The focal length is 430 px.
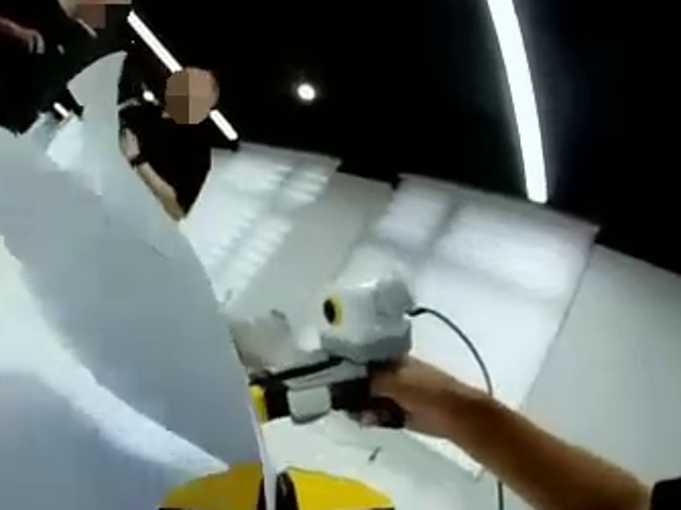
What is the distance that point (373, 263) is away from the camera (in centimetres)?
323.5

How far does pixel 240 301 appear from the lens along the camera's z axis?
350.9 cm

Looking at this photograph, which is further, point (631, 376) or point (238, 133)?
point (238, 133)

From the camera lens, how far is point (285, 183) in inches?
164.17

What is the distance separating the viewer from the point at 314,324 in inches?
122.95

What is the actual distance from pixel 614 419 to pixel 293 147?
3.929 metres

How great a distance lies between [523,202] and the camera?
2.992 meters

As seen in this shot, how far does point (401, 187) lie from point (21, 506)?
3555mm

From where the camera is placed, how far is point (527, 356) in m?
2.378

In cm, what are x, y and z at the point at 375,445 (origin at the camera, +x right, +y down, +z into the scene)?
(24.2, 115.5, 245.0)

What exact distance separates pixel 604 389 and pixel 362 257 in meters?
1.994

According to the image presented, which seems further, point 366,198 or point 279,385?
point 366,198

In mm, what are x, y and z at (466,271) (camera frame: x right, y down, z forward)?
(872, 106, 2882)

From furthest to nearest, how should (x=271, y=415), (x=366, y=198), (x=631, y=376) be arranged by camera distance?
(x=366, y=198) → (x=631, y=376) → (x=271, y=415)

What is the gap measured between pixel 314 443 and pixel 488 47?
2.482m

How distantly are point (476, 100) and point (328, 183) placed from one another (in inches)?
63.62

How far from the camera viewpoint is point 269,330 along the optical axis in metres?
2.666

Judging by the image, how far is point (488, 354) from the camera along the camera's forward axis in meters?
2.498

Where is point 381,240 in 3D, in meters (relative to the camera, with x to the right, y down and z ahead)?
(0.315, -0.110, 3.316)

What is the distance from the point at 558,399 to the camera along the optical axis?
212.1 centimetres

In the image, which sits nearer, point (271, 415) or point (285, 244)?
point (271, 415)

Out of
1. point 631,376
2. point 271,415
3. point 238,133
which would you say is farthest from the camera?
point 238,133

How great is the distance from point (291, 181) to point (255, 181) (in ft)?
1.549
